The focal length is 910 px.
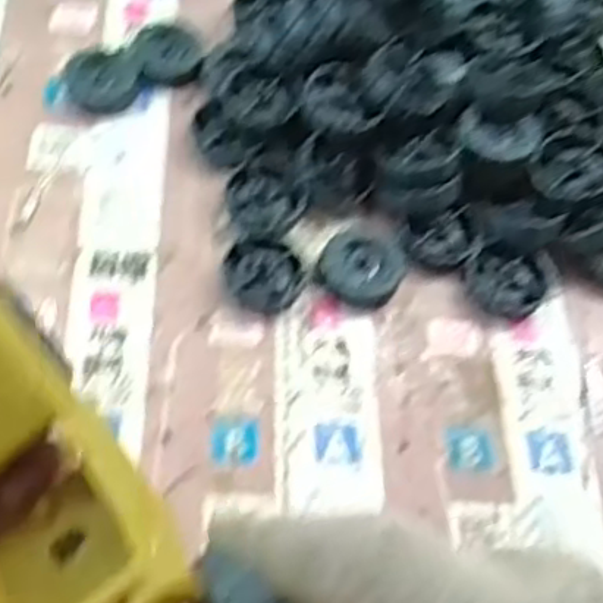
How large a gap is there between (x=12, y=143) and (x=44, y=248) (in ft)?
0.219

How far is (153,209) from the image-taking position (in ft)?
1.455

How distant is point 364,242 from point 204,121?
0.103 meters

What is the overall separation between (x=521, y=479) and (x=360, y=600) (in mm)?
216

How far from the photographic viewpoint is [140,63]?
47.3 centimetres

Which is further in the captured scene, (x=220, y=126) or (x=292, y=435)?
(x=220, y=126)

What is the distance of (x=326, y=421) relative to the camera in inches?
15.84

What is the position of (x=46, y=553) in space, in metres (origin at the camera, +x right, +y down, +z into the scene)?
(-0.072, 0.071, 0.246)

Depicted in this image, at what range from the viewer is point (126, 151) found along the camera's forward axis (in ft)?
1.507

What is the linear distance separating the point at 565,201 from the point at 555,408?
9.9 centimetres

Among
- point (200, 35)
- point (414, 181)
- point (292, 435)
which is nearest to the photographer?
point (292, 435)

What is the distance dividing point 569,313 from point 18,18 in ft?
1.089

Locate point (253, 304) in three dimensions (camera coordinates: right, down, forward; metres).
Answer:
(-0.023, 0.001, 0.418)

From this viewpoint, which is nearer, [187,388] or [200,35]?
[187,388]

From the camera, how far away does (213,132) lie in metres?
0.455

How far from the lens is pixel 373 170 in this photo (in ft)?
1.484

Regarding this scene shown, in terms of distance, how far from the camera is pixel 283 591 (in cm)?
21.7

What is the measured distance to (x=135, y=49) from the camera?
482 mm

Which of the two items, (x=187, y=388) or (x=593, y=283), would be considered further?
(x=593, y=283)

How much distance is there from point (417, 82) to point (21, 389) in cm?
28.9

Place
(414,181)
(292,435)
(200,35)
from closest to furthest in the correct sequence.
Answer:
(292,435) → (414,181) → (200,35)

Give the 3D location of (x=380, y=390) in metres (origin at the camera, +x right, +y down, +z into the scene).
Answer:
(0.035, 0.041, 0.414)

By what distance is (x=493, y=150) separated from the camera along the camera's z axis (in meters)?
0.446
